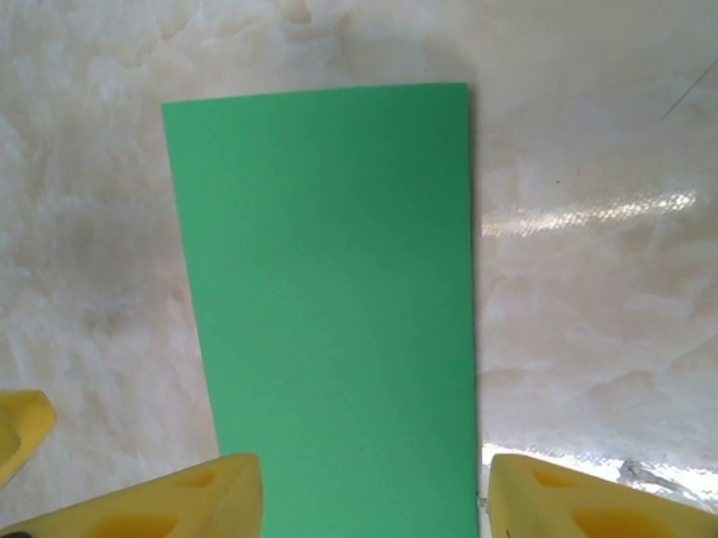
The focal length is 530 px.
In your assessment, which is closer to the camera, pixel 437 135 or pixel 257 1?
pixel 437 135

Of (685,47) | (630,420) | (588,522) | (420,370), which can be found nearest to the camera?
(588,522)

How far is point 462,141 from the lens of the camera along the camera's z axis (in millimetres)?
153

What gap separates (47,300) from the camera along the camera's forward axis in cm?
34.2

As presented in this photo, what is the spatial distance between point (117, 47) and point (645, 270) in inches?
9.75

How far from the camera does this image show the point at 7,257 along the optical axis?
36.5 centimetres

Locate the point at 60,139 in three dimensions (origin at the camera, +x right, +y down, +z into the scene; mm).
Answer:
(-167, -73, 297)

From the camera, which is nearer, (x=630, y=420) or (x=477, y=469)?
(x=630, y=420)

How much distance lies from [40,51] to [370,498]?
29.3 centimetres

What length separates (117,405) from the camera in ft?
1.022

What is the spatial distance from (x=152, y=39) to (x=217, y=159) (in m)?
0.117

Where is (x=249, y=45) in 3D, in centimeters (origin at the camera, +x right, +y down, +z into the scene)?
(-4.2, -8.6, 20.5)

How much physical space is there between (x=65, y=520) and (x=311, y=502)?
12.8cm

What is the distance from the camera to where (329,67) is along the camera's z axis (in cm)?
18.5

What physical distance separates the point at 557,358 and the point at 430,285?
44mm

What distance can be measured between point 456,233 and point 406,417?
0.063 m

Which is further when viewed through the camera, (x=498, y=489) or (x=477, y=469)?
(x=477, y=469)

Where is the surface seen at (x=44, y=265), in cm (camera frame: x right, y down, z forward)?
(-19.9, -0.2, 33.4)

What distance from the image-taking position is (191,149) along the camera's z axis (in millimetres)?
159

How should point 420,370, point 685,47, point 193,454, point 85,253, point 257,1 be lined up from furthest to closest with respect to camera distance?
point 85,253 → point 193,454 → point 257,1 → point 420,370 → point 685,47

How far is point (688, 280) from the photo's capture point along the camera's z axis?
132mm

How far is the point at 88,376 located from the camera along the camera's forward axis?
32.6 cm

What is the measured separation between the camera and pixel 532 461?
0.274 feet
